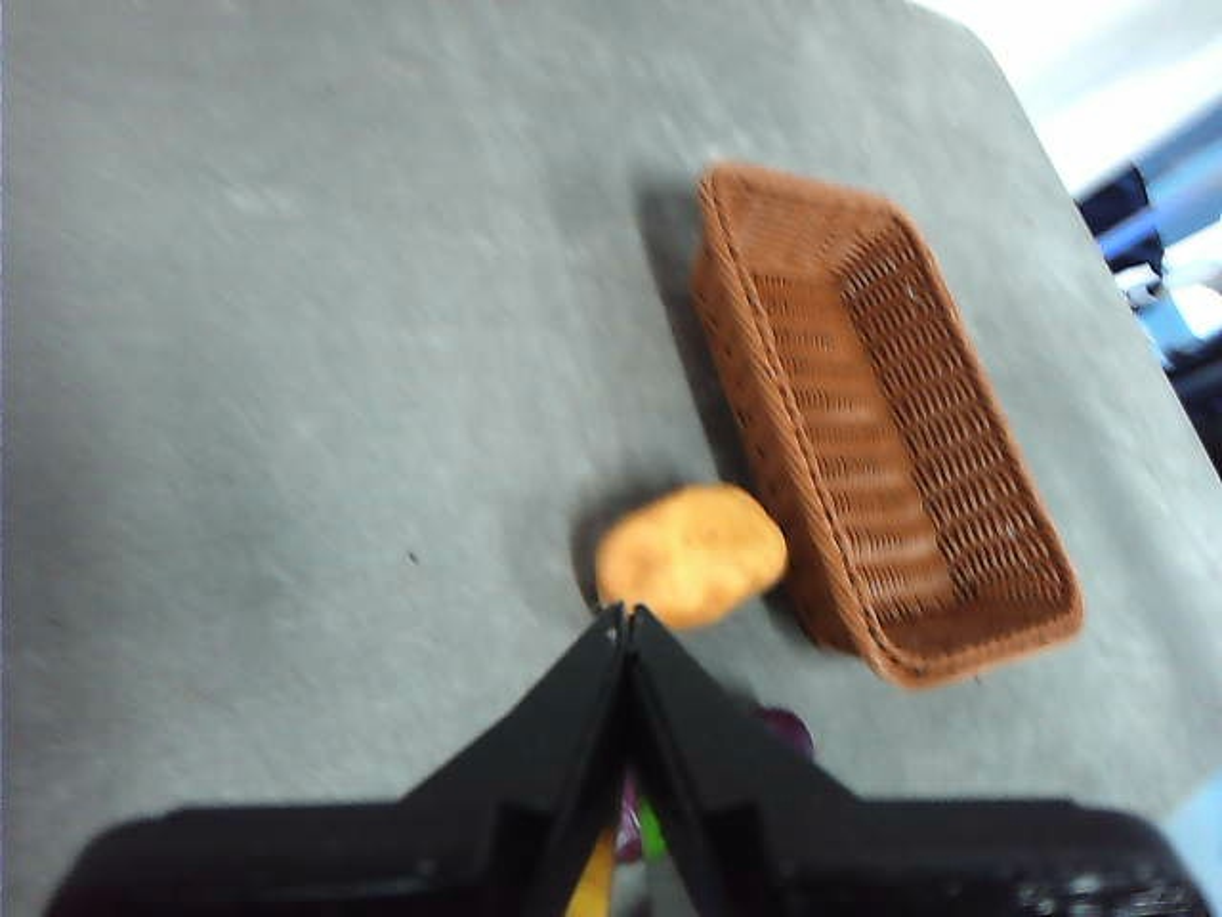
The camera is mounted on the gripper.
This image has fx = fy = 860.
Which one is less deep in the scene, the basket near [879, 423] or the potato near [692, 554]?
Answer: potato
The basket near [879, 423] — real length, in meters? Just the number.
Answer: 0.284
